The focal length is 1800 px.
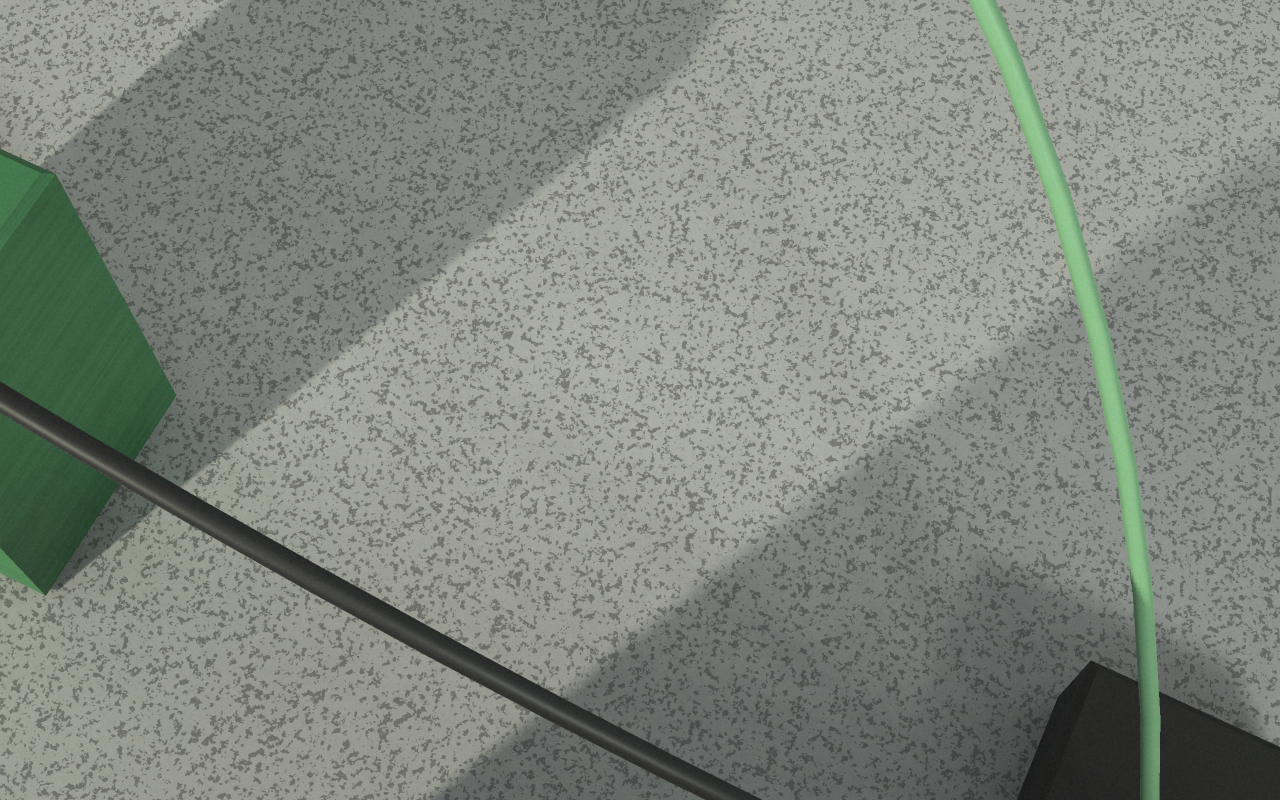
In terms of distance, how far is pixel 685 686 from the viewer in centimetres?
47.7

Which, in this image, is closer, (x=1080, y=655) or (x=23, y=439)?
(x=23, y=439)

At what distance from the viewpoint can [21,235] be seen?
394 millimetres

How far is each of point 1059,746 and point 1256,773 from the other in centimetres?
4.7

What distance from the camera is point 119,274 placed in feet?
1.719

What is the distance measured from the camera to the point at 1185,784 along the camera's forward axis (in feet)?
1.406

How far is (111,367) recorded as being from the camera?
18.16 inches

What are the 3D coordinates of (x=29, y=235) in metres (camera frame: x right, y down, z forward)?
(-0.135, -0.036, 0.397)

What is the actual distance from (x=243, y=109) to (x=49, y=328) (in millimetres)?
145

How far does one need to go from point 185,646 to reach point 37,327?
105 mm

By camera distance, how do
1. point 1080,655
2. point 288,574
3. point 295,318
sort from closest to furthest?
point 288,574
point 1080,655
point 295,318

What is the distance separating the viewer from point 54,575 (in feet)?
1.581

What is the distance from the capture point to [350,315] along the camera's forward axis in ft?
1.705

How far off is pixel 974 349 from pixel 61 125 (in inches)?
11.06

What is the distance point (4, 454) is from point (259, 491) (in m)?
0.084

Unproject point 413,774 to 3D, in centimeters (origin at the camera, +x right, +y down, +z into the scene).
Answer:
(-5.9, 9.7, 46.7)

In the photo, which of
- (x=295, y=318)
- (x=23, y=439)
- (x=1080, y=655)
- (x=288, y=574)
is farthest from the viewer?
(x=295, y=318)

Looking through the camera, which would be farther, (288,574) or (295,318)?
(295,318)

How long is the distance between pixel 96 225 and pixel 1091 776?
31.9cm

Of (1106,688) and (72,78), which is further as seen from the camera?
(72,78)

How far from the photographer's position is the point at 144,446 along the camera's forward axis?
0.502 m

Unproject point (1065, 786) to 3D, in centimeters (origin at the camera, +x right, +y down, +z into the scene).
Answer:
(10.1, 9.2, 42.8)

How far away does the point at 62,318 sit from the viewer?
427 millimetres
